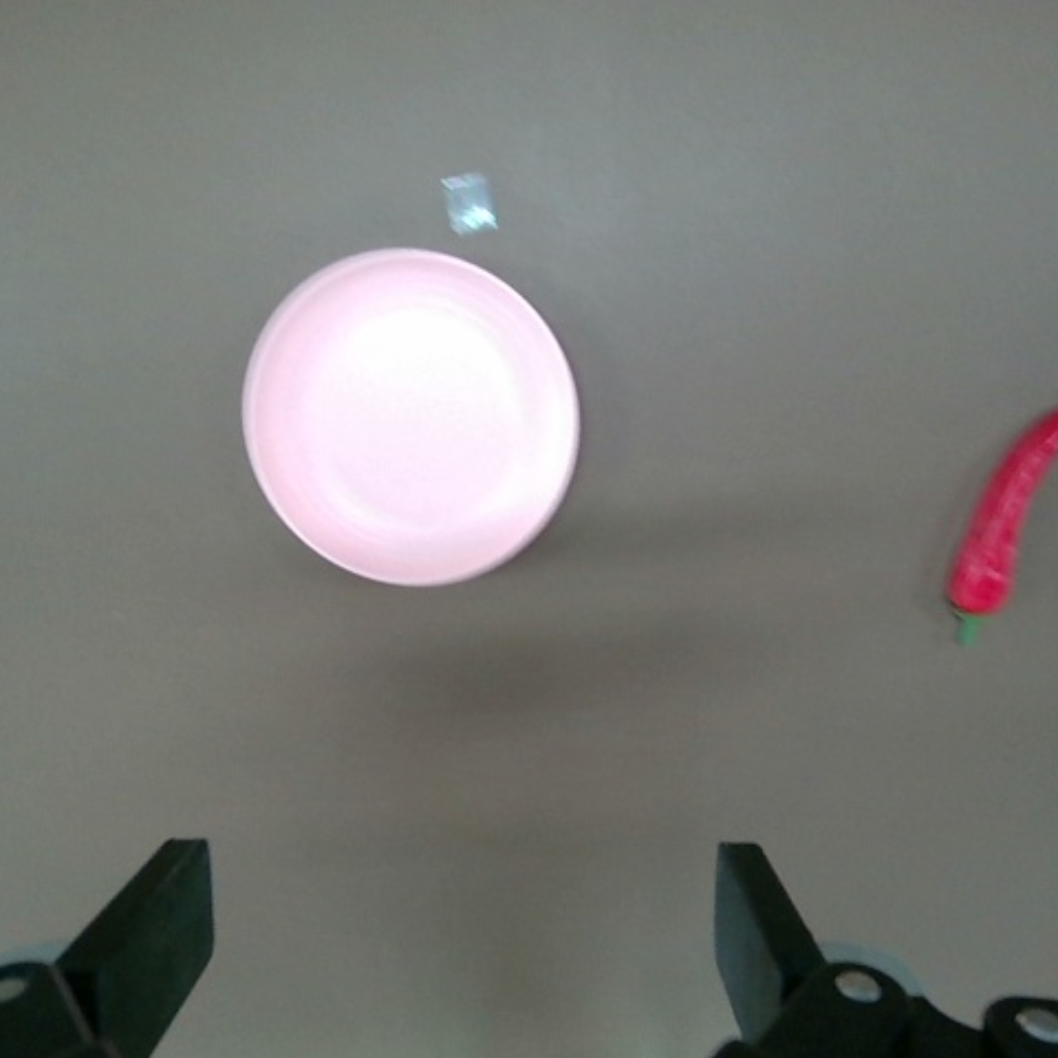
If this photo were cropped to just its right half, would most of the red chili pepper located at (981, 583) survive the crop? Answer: yes
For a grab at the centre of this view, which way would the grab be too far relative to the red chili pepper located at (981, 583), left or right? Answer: left
